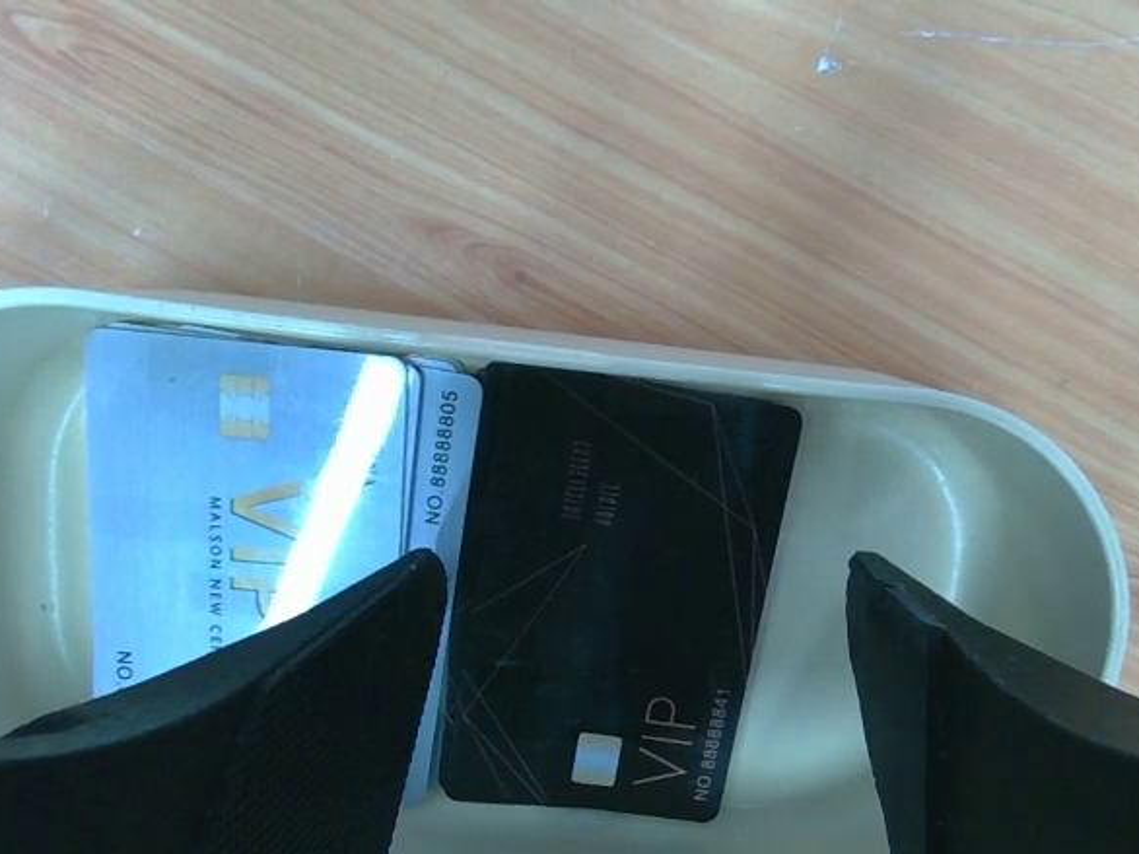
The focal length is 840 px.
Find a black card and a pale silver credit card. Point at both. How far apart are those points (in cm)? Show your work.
Black card: pixel (632, 471), depth ≈ 15.4 cm
Pale silver credit card: pixel (247, 462), depth ≈ 15.0 cm
Offset in the image plane ≈ 6.9 cm
Depth offset = 15.4 - 15.0 = 0.4 cm
Total distance = sqrt(offset in the image plane^2 + depth offset^2) = sqrt(6.9^2 + 0.4^2) = 6.9 cm
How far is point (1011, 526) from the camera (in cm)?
15.3
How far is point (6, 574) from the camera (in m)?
0.149
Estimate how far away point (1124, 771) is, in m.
0.057
